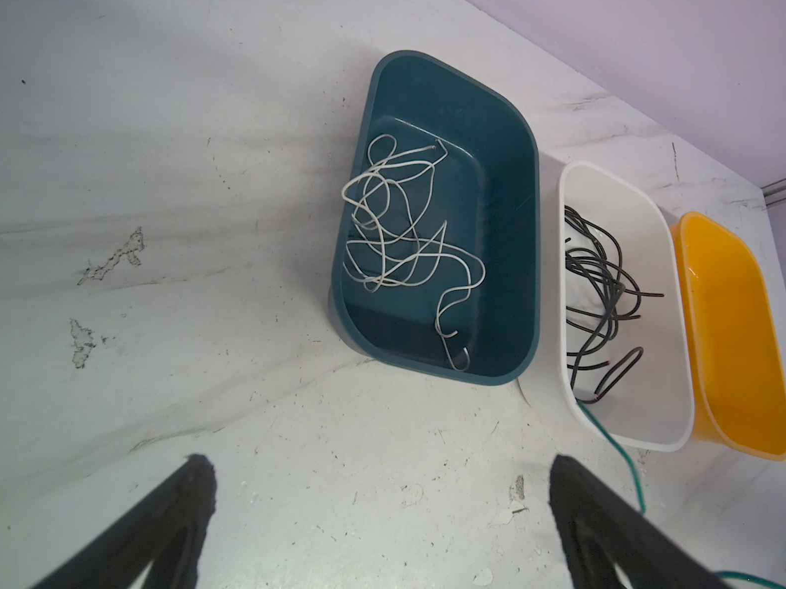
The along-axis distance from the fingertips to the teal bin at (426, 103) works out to 11.5 in.
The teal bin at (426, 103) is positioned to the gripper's right.
